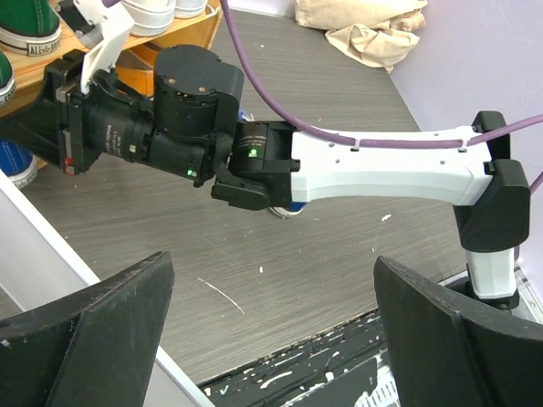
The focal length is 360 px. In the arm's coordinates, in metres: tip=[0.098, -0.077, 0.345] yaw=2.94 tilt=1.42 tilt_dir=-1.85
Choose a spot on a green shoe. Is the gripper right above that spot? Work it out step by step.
Green shoe: at (26, 26)
Spot straight below the gripper: (144, 365)
Error right in the picture ≈ -0.181 m
Error up in the picture ≈ 0.263 m
Picture right, in the arm's axes = (cos(yaw), sin(yaw)) = (cos(2.94), sin(2.94)) = (-0.980, 0.200)
Picture up, in the arm's axes = (-sin(yaw), cos(yaw)) = (-0.200, -0.980)
Move = error right × picture right + error up × picture up = -0.181 × (-0.980, 0.200) + 0.263 × (-0.200, -0.980) = (0.125, -0.294) m
Target = tip + move = (0.098, -0.077) + (0.125, -0.294) = (0.223, -0.371) m
Length of the move = √(0.125² + (-0.294)²) = 0.319 m
Lined up (within 0.02 m)? 0.319 ≥ 0.02, so no
